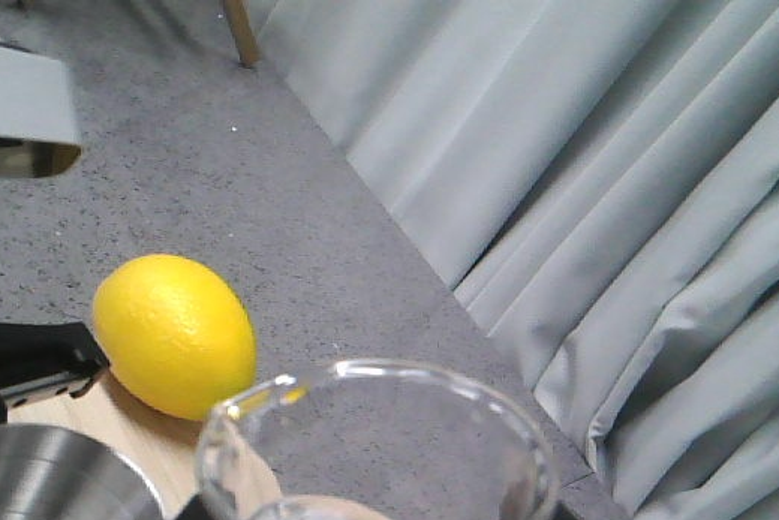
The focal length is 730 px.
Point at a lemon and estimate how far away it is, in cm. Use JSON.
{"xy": [171, 325], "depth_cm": 31.1}
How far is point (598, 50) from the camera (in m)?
0.574
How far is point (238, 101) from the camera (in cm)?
68.9
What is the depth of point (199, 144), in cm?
59.0
